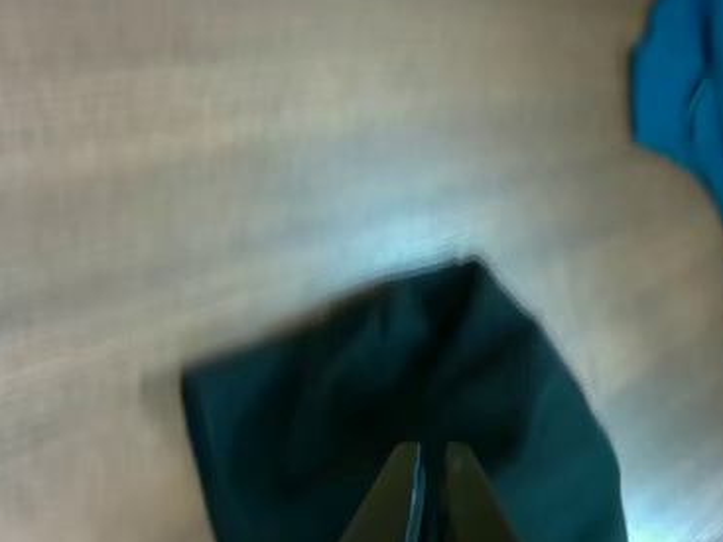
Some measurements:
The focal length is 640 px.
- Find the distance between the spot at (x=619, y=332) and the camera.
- 0.422 metres
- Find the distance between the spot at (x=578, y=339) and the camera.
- 0.400 metres
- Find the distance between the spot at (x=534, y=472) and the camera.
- 0.279 metres
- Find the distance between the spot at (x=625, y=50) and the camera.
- 0.465 metres
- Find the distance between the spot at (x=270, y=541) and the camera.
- 0.273 metres
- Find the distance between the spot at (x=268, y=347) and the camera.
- 0.295 metres
